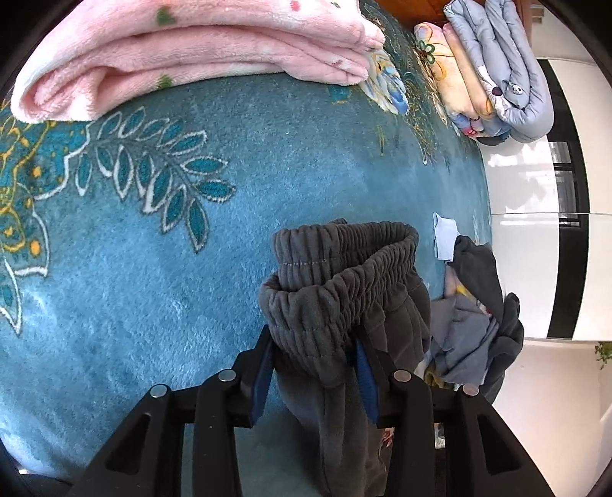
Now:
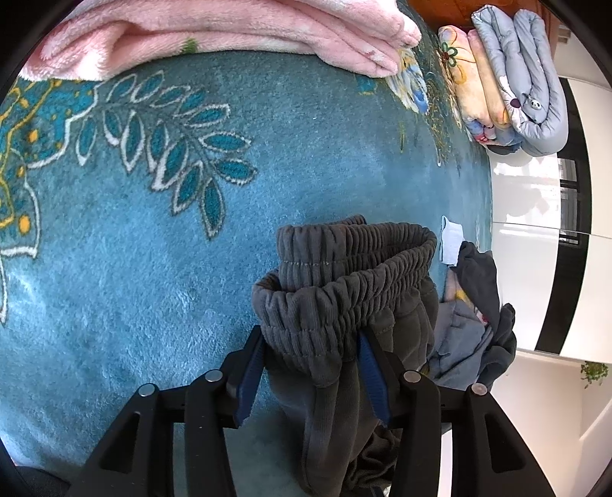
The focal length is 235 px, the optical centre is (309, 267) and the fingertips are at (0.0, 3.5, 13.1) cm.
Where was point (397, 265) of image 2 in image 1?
[382, 260]
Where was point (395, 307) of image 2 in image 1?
[383, 303]
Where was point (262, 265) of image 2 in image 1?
[247, 272]
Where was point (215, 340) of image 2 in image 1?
[209, 344]
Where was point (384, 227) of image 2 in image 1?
[366, 226]
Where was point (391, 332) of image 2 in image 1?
[383, 328]
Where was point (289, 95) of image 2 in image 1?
[261, 114]
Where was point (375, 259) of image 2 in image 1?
[362, 256]
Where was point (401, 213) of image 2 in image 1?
[387, 215]
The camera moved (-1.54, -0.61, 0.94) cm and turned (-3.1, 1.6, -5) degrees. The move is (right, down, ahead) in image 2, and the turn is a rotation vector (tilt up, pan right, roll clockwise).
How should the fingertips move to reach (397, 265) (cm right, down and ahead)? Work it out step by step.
In image 1: (382, 260)
Lens distortion: too large to triangulate
Depth by eye ≈ 12.4 cm
Right of the camera ≈ 4.9 cm
Down from the camera ≈ -0.1 cm
From the fingertips = (right, down, depth) - fingertips = (4.9, -0.1, 12.4) - (0.0, 3.5, 13.1) = (4.9, -3.6, -0.7) cm
Would closing now pinch that exact spot? no
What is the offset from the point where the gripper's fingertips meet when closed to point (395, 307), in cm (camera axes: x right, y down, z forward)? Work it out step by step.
In image 1: (383, 303)
Lens distortion: too large to triangulate
Depth by eye ≈ 13.5 cm
Right of the camera ≈ 5.2 cm
Down from the camera ≈ 2.5 cm
From the fingertips = (right, down, depth) - fingertips = (5.2, 2.5, 13.5) - (0.0, 3.5, 13.1) = (5.2, -1.0, 0.4) cm
Would closing now pinch that exact spot? no
